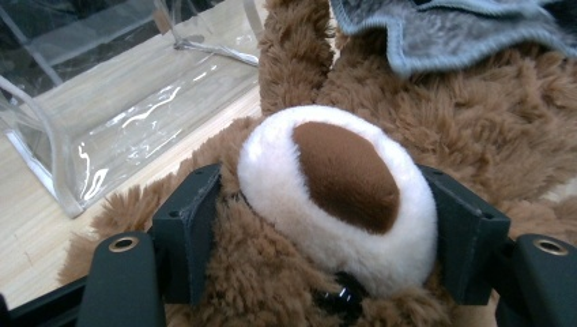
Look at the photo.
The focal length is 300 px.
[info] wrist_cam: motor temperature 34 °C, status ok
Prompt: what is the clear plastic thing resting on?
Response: a light wood surface

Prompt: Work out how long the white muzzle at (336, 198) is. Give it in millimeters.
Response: Approx. 66 mm

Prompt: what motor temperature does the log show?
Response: 34 °C

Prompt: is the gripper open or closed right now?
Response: it's open, with its two fingers apart on either side of the plush toy's muzzle.

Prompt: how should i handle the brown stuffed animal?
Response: squeeze it gently, since it's soft and fluffy and doesn't need much force to hold.

